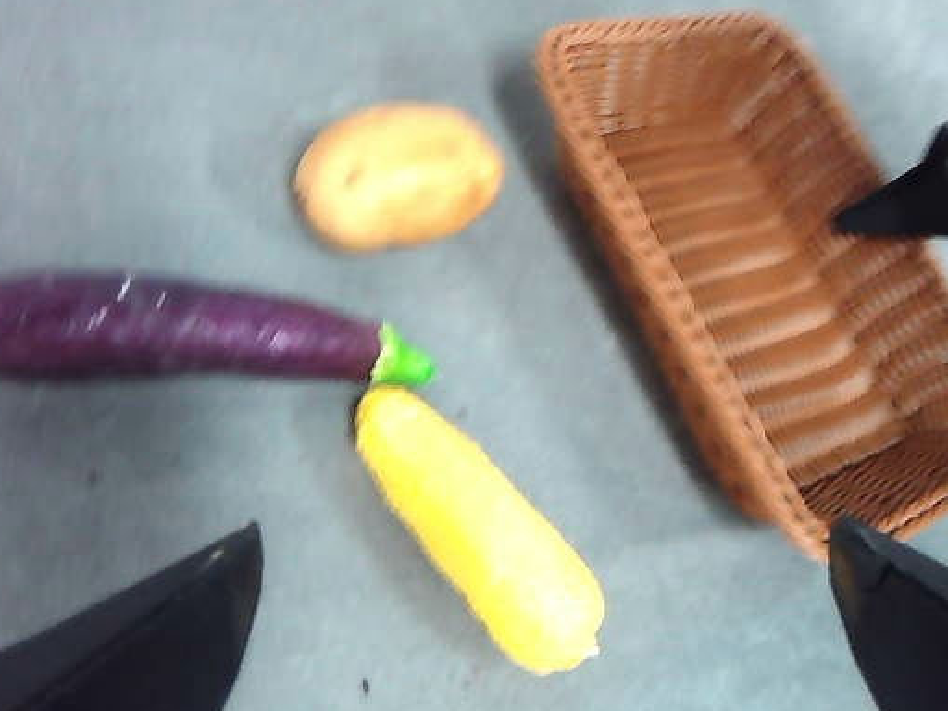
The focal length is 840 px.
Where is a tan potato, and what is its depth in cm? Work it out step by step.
Position in the image: (400, 173)
Edges: (294, 187), (502, 161)
Size in pixels = sqrt((502 - 294)^2 + (187 - 161)^2) = 210 px
Actual size: about 9.5 cm
Distance from the camera = focal length * actual size / size in pixels = 840 * 9.5 / 210 = 38.0 cm
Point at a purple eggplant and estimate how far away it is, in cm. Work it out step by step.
Position in the image: (39, 323)
Edges: (195, 370), (197, 285)
Size in pixels = sqrt((197 - 195)^2 + (370 - 285)^2) = 85 px
Actual size: about 3.2 cm
Distance from the camera = focal length * actual size / size in pixels = 840 * 3.2 / 85 = 31.6 cm
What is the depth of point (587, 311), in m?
0.440
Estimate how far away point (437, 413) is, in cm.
37.7
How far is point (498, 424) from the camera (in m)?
0.387
